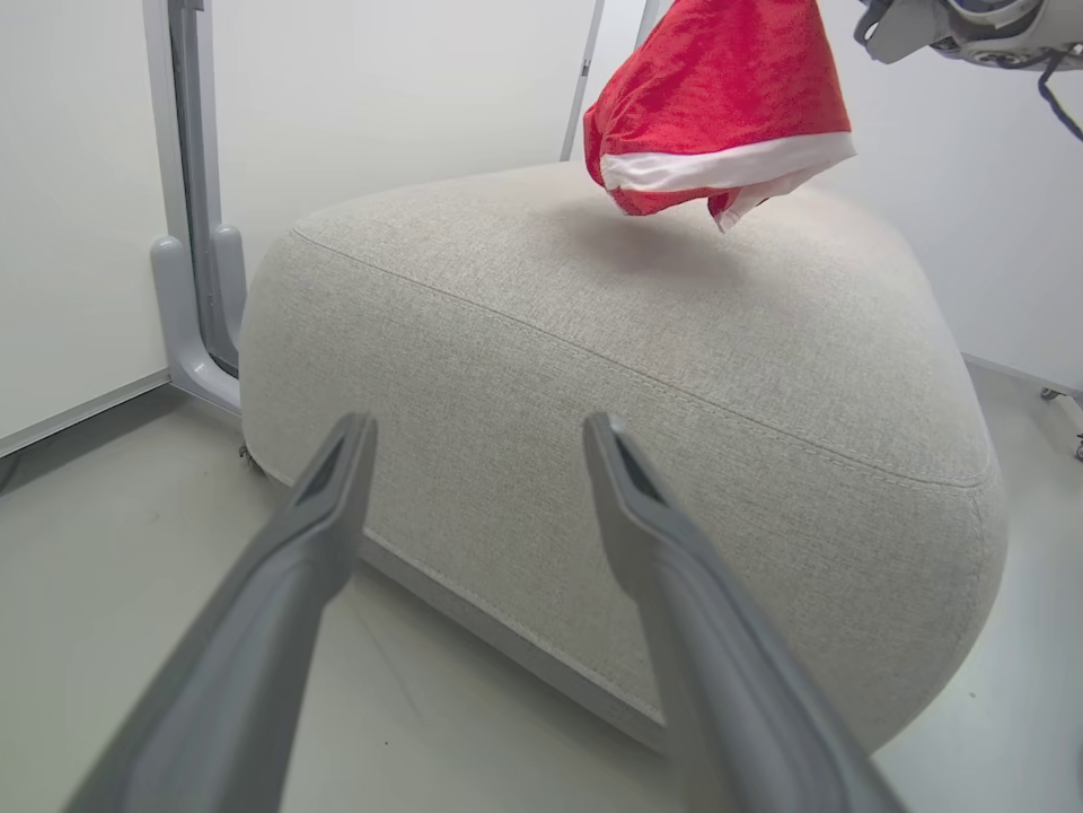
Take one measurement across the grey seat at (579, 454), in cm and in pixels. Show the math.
Actual size ≈ 56.1 cm
Edge pixels: (241, 449), (996, 461)
Apparent size = √((996 − 241)² + (461 − 449)²) = 755 px
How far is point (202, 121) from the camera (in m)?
0.597
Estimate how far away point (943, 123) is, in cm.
110.2
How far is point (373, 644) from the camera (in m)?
0.503
